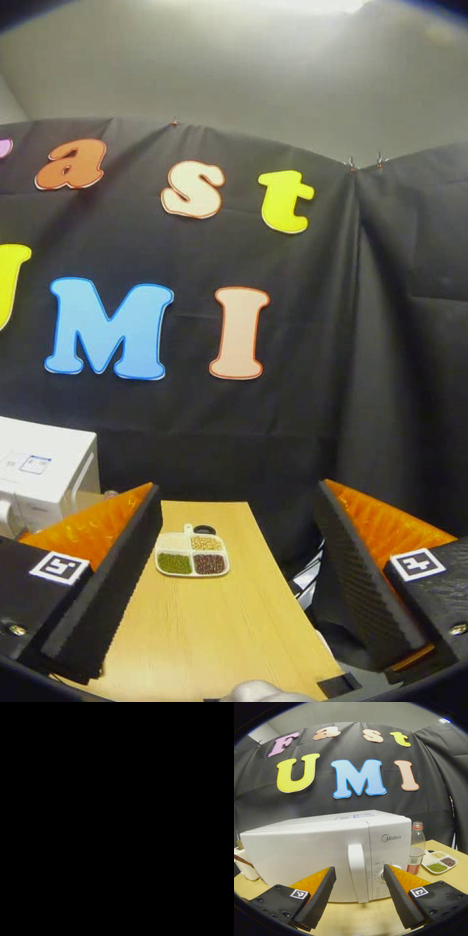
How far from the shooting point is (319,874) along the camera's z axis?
0.115 metres

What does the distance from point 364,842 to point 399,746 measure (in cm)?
103.7

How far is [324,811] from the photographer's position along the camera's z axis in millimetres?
619

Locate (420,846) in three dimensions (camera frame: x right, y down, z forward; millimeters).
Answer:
(196, 89, 239)

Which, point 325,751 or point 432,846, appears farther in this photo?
point 325,751

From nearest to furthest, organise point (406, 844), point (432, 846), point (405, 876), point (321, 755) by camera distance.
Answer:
1. point (405, 876)
2. point (406, 844)
3. point (432, 846)
4. point (321, 755)

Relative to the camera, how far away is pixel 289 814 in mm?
578

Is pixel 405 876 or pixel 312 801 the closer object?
pixel 405 876

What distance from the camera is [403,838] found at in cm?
16.2

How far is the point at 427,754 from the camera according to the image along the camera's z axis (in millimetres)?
636

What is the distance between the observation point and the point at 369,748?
2.093 feet

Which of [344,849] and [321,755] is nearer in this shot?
[344,849]

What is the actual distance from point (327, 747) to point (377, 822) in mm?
810

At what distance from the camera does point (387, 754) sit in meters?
0.649

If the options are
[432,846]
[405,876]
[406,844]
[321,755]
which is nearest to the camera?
[405,876]

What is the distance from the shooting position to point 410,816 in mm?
646

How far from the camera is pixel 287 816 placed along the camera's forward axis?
0.574 m

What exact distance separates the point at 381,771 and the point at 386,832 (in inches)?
25.76

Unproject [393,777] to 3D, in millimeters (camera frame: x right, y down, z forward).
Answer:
(301, -339, 650)

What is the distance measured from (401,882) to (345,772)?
0.697 meters

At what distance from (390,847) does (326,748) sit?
2.794 feet

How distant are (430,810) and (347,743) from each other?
89.9cm

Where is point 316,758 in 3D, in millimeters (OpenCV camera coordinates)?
(-256, -499, 606)
